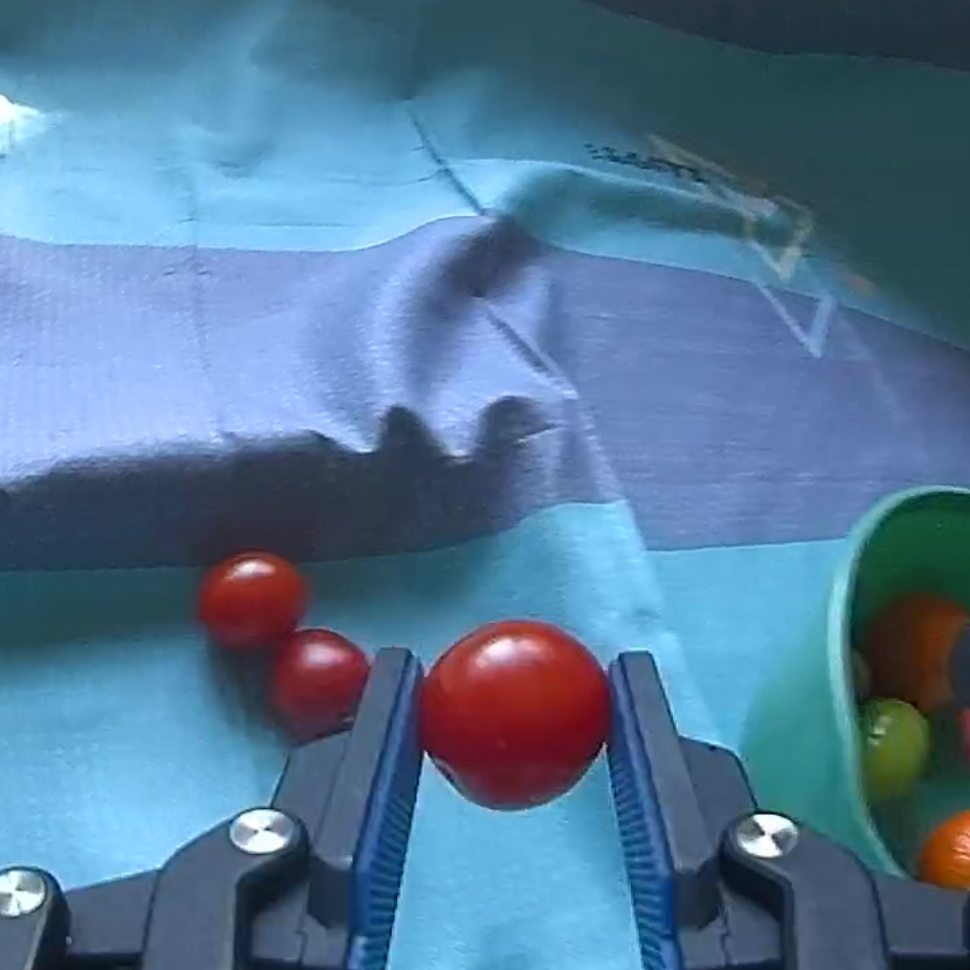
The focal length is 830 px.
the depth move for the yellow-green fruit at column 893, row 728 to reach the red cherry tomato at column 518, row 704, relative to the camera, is closer
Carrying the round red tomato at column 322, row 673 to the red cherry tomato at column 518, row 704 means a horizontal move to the right in the frame.
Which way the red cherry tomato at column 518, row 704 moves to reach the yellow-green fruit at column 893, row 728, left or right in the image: right.
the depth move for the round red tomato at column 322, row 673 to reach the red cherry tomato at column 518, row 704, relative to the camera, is closer
